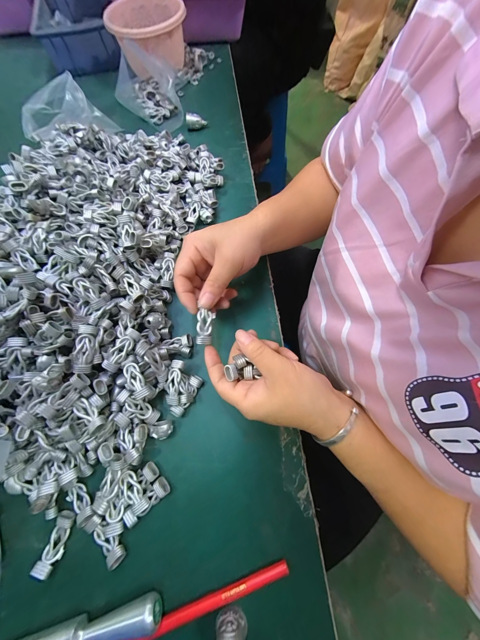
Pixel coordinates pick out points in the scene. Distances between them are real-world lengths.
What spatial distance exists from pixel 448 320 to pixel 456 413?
0.062 m

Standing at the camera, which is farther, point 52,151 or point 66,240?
point 52,151

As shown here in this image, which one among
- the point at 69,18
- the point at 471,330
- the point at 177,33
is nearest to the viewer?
the point at 471,330

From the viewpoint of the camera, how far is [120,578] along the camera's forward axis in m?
0.202

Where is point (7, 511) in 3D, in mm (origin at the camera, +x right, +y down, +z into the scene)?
(-221, 182, 220)

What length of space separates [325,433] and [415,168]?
0.712 ft

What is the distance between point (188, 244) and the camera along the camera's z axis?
0.233m

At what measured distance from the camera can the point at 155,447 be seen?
240 mm

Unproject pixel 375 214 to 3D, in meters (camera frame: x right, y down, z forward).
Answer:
(0.121, -0.094, 0.207)

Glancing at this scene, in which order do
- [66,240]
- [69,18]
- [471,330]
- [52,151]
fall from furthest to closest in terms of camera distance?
[69,18]
[52,151]
[66,240]
[471,330]

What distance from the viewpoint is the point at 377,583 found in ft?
2.492

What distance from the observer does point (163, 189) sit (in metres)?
0.338

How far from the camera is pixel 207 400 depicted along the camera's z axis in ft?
0.835

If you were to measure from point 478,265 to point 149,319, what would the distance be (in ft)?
0.893

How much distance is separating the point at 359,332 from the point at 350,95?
2053mm

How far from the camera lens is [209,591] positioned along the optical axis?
197 millimetres

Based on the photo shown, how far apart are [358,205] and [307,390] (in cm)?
17.3

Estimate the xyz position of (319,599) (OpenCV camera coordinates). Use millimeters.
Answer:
(67, 235, 196)

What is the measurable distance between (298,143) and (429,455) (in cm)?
194.1

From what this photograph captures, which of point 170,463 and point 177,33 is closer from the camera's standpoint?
point 170,463

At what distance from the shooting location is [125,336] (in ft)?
0.779

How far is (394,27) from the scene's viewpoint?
1111 mm

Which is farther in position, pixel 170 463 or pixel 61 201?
pixel 61 201
